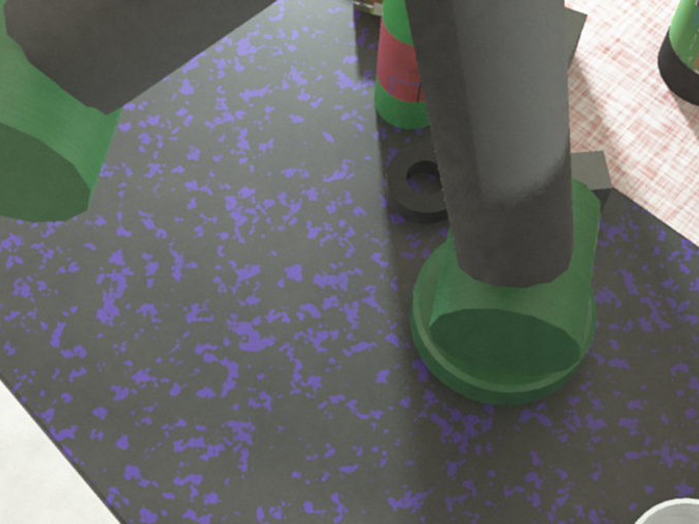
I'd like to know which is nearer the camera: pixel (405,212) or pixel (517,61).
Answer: pixel (517,61)
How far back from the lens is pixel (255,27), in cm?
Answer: about 110.4 centimeters
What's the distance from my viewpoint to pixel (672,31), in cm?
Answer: about 105.5 centimeters
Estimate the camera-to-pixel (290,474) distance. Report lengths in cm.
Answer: about 92.5 centimeters
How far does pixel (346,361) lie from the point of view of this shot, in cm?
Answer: about 96.6 centimeters
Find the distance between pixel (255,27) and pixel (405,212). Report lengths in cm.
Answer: about 22.6 centimeters
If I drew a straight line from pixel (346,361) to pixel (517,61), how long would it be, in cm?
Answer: about 38.3 centimeters
